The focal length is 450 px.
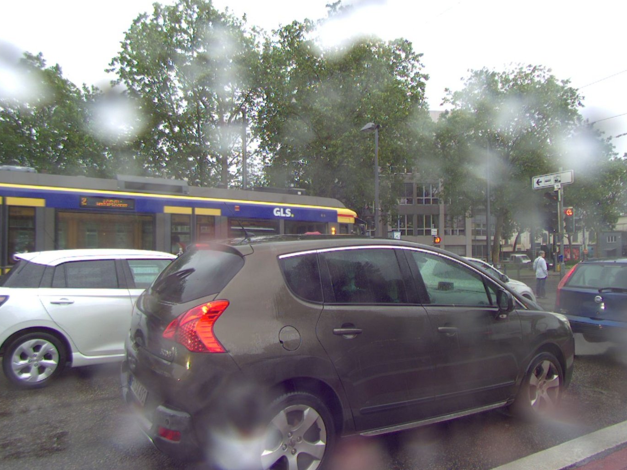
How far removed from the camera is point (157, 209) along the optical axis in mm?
11279

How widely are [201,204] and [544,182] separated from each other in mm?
12379

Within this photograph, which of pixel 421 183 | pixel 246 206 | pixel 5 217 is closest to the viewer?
pixel 5 217

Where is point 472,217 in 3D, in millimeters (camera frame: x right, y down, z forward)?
(21641, -2291, 62268)

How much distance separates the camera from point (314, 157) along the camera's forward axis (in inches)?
1347

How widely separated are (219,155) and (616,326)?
33235 millimetres

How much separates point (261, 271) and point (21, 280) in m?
3.49

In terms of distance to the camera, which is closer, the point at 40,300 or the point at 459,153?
the point at 40,300

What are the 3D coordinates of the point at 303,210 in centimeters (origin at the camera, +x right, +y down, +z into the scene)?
(-32, -70, 1374)

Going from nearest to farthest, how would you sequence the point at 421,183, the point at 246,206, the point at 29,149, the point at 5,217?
the point at 5,217 < the point at 246,206 < the point at 29,149 < the point at 421,183

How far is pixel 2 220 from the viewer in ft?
31.2

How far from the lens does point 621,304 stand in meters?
6.10

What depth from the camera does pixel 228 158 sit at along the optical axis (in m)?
36.4

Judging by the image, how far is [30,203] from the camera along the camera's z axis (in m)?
9.78

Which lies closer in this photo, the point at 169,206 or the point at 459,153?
the point at 169,206

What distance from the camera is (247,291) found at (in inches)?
108

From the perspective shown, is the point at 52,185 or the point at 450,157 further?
the point at 450,157

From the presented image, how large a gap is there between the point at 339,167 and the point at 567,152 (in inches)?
954

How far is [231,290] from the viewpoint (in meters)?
2.65

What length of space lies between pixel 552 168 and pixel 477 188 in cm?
3363

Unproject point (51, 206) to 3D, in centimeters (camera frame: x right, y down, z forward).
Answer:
(-597, -62, 1001)

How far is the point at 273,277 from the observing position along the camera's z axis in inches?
112

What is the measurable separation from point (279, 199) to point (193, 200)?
8.89 feet
